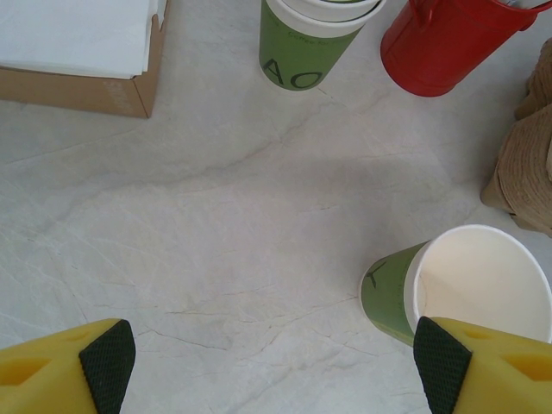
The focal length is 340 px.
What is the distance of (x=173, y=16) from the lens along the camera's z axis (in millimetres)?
318

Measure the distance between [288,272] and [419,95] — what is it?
224mm

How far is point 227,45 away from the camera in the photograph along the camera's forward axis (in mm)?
320

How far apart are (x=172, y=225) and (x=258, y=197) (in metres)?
0.07

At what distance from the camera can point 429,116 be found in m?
0.34

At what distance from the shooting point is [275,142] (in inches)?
12.08

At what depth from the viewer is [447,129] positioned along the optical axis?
0.34 metres

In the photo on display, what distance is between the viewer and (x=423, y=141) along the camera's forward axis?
332 millimetres

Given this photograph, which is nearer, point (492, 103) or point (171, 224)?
point (171, 224)

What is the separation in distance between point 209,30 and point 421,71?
0.667ft

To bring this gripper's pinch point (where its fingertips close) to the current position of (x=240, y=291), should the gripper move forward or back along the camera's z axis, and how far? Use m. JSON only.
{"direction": "forward", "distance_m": 0.182}

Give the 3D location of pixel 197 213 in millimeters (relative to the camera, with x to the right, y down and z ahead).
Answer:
(-61, 4, 282)

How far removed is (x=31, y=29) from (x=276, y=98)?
191 millimetres

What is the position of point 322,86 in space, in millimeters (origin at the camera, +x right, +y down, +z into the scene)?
(49, -117, 327)

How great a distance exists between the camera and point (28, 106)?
0.914 feet

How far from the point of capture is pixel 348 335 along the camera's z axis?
0.922 feet

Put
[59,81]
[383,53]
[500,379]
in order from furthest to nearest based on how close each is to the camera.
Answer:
[383,53] → [59,81] → [500,379]

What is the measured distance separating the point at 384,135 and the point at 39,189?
0.30 meters

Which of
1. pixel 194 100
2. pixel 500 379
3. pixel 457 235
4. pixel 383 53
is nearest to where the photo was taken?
pixel 500 379

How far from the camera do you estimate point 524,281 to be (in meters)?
0.21

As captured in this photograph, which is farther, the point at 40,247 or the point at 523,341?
the point at 40,247

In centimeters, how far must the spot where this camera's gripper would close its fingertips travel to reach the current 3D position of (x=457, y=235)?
16.1

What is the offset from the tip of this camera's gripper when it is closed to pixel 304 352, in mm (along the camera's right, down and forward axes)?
(26, 81, 180)

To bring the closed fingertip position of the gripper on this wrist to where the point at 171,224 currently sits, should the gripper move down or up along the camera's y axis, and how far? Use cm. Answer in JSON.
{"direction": "up", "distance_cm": 2.2}

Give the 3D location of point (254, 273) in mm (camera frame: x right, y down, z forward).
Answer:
(-13, 54, 279)
